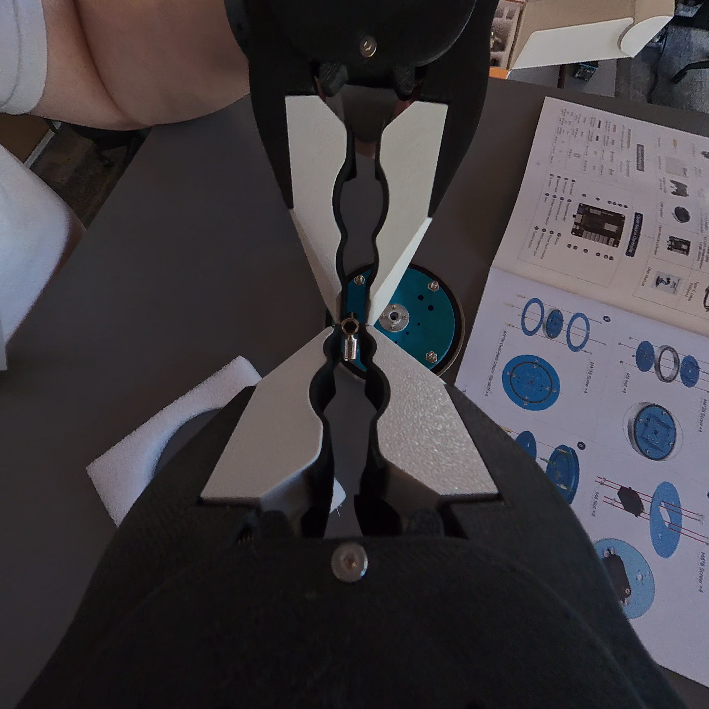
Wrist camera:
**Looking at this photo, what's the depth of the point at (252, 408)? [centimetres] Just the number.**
8.7

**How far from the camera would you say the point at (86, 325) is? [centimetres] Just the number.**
22.7

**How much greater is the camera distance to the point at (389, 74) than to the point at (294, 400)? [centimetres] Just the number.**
2.7

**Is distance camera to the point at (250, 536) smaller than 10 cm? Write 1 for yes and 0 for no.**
1

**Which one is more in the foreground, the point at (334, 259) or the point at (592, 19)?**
point at (334, 259)

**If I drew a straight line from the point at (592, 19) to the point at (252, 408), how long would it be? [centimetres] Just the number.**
141.3

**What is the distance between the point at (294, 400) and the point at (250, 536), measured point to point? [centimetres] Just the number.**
3.7

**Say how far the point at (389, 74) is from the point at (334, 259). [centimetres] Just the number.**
7.3

